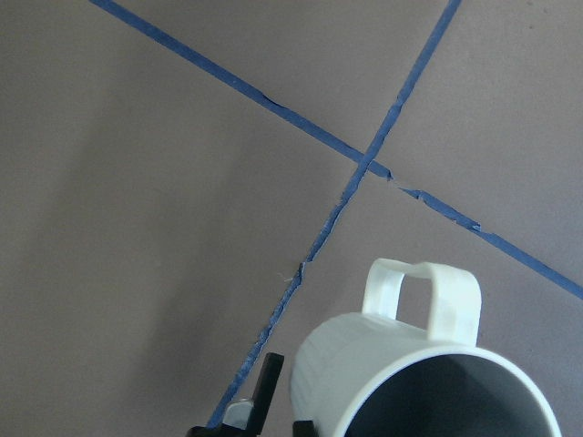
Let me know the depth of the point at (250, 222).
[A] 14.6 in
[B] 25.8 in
A

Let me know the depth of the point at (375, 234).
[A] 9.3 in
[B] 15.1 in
B

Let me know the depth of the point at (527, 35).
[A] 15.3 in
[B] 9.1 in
A

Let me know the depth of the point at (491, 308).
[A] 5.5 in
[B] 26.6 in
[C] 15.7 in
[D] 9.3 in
C

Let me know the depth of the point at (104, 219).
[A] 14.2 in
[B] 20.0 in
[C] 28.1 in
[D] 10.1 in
A

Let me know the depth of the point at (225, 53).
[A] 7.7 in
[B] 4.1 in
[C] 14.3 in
C

